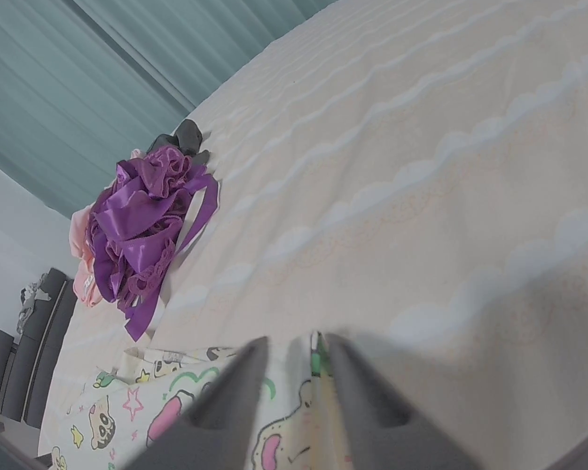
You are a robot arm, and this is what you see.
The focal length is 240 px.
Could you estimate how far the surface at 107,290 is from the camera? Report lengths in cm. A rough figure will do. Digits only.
27

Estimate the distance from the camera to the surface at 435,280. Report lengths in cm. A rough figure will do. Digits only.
10

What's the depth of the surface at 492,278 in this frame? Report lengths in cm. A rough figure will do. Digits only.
8

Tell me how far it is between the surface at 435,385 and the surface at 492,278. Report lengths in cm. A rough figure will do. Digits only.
5

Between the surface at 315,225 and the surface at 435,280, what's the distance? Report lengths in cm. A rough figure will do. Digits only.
8

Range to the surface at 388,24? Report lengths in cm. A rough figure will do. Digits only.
27

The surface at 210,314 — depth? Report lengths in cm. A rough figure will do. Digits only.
17

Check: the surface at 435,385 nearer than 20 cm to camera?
Yes.

